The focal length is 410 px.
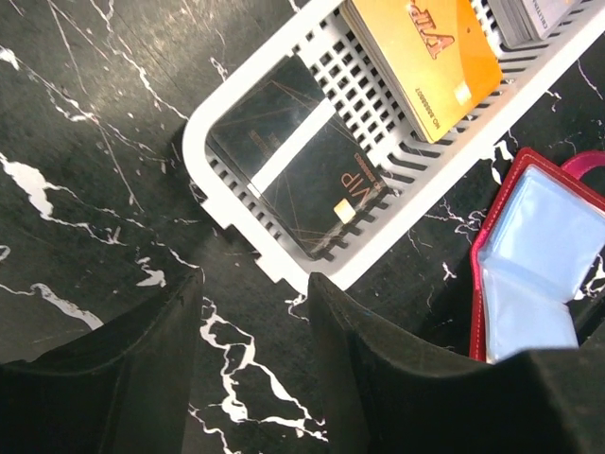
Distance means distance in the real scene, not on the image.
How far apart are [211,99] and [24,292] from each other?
125mm

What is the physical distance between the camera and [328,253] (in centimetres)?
21.0

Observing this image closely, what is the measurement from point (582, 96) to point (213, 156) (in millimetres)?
259

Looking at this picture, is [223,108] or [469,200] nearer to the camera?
[223,108]

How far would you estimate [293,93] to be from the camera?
187mm

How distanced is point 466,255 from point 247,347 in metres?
0.157

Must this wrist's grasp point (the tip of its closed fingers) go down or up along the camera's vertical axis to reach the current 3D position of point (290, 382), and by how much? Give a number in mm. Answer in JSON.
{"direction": "down", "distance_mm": 75}

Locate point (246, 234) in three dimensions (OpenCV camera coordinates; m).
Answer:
(-0.024, 0.003, 0.172)

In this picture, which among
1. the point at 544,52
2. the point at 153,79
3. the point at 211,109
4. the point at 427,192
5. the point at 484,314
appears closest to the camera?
the point at 211,109

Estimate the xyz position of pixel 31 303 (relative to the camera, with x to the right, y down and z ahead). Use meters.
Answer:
(-0.127, 0.036, 0.178)

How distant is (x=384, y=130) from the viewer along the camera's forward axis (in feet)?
0.759

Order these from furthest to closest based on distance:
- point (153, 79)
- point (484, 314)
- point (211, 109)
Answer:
1. point (484, 314)
2. point (153, 79)
3. point (211, 109)

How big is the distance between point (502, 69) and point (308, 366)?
0.205 metres

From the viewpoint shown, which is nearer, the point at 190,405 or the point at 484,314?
the point at 190,405

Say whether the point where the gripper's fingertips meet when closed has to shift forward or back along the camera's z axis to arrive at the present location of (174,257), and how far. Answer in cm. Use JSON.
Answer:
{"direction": "forward", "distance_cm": 5.4}

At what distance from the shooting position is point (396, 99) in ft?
0.718

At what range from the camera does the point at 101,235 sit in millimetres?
185

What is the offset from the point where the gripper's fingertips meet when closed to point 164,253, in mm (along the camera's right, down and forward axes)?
(-51, -6, 51)

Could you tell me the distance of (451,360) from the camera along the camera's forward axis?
7.0 cm

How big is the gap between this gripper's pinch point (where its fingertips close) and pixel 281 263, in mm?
36

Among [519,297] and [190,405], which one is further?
[519,297]

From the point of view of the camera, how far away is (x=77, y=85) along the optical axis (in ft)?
0.552

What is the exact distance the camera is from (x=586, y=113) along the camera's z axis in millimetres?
298

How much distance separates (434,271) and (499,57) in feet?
0.438

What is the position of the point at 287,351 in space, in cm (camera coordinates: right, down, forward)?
(-0.9, 7.3, 24.1)

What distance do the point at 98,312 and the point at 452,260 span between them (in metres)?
0.217

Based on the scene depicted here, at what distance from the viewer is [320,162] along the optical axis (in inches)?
7.87
